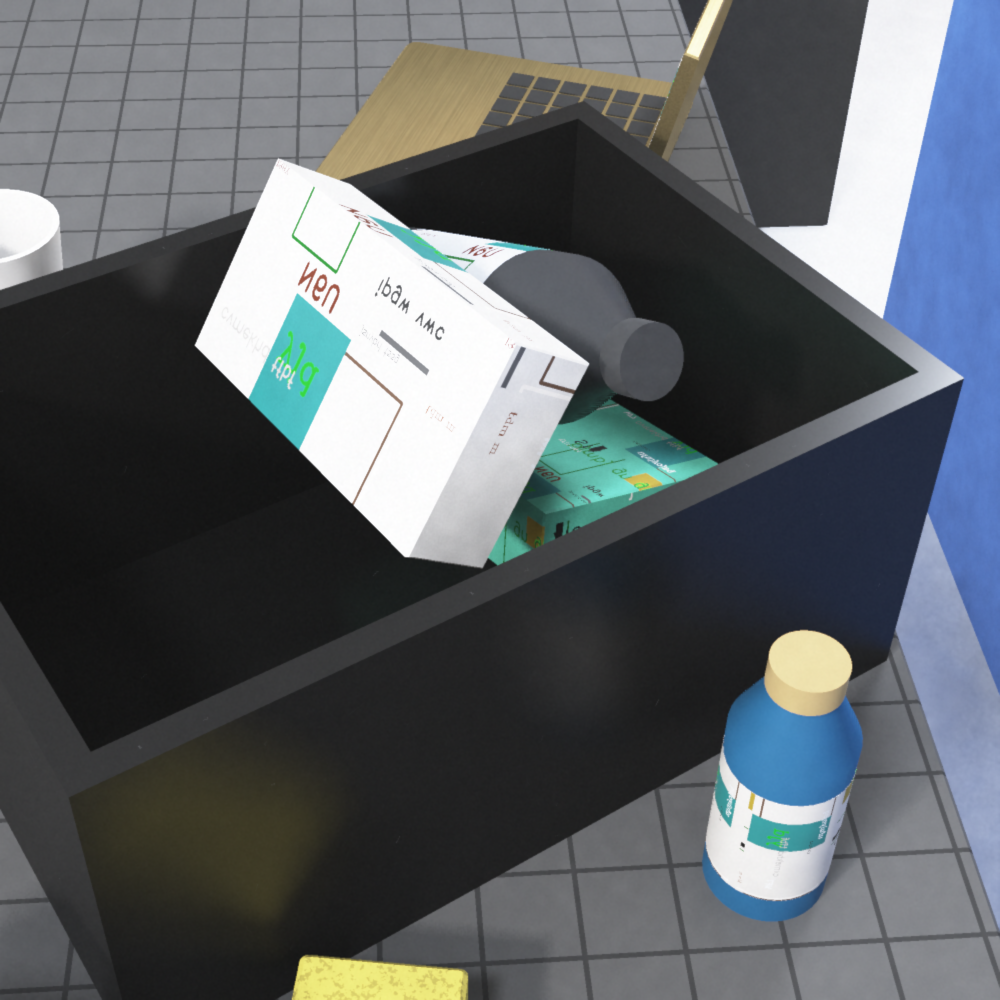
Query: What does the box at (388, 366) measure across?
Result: Roughly 97 millimeters.
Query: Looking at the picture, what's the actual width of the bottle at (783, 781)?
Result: Around 50 millimeters, I'd say.
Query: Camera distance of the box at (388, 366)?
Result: Around 619 millimeters.
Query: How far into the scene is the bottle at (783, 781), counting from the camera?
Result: 599 millimeters or so.
